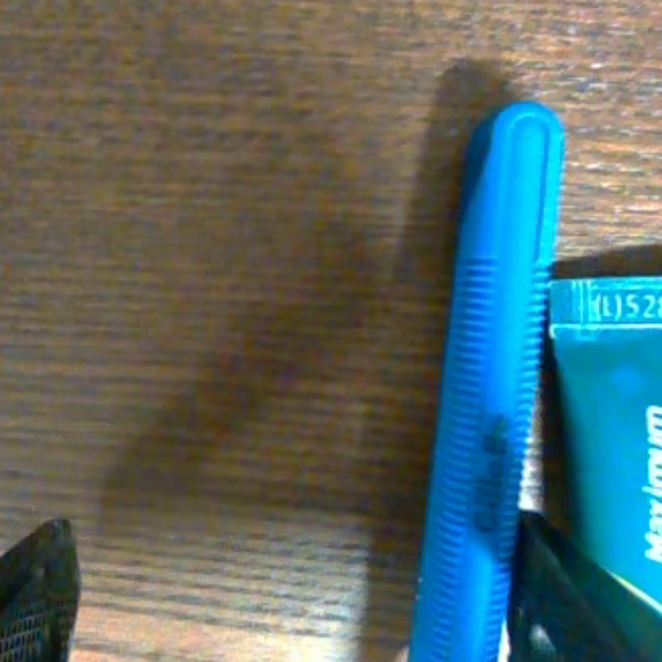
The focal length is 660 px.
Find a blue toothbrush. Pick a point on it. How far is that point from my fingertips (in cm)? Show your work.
Where the fingertips would meet: pixel (263, 556), depth ≈ 9.5 cm
Blue toothbrush: pixel (518, 145), depth ≈ 8.3 cm
Ahead = object depth − fingertip depth = 8.3 − 9.5 = -1.2 cm
Right of the fingertips ≈ 3.2 cm
Down from the fingertips ≈ -5.6 cm
Total distance = √(ahead² + right² + down²) = √((-1.2)² + 3.2² + (-5.6)²) = 6.6 cm
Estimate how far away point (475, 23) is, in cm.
9.0
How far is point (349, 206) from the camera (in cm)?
9.4
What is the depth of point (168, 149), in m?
0.094
